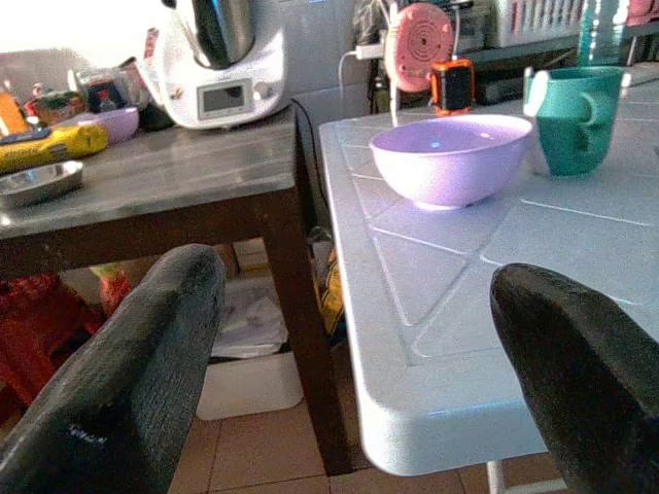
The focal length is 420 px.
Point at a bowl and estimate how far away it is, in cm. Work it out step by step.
Location: (450, 156)
Endpoints: (379, 172), (525, 151)
Size in the image = sqrt((525 - 379)**2 + (172 - 151)**2) = 148 px
Physical size ~ 11.9 cm
Distance from the camera = focal length * physical size / size in the image = 420 * 11.9 / 148 = 33.8 cm
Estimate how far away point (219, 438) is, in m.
1.03
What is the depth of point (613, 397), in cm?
6.1
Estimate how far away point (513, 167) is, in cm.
34.4
